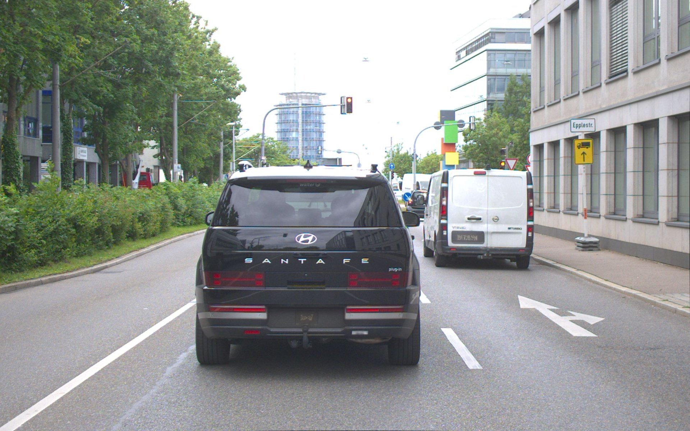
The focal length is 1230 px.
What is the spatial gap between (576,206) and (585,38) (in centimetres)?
461

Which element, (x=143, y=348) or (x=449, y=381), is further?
(x=143, y=348)

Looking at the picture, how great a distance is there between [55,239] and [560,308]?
10968mm

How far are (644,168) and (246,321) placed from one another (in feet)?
59.3

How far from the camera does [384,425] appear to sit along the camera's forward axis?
824cm

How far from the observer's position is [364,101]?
220 feet

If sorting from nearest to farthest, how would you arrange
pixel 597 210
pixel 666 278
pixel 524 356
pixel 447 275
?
pixel 524 356 < pixel 666 278 < pixel 447 275 < pixel 597 210

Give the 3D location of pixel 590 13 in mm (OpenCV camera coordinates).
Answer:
(6345, -5039, 31572)

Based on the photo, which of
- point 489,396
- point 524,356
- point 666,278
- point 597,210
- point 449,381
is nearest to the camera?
point 489,396

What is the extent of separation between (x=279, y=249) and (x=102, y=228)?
17952 mm

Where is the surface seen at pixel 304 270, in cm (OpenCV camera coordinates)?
(-28, 44, 908)

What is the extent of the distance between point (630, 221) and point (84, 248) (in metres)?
11.9

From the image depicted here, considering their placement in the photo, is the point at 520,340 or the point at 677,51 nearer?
the point at 520,340

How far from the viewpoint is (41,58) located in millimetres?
41616

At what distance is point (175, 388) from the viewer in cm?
948

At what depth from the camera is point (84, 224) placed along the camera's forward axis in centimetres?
2581

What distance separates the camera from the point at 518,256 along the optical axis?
23.2 metres

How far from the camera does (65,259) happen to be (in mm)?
24043

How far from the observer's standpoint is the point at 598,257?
26.4 m

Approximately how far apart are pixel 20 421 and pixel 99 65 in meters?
45.2

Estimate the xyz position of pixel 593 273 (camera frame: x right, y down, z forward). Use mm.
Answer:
(4518, 1115, 22149)

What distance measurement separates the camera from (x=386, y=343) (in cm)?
930

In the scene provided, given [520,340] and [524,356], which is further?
[520,340]
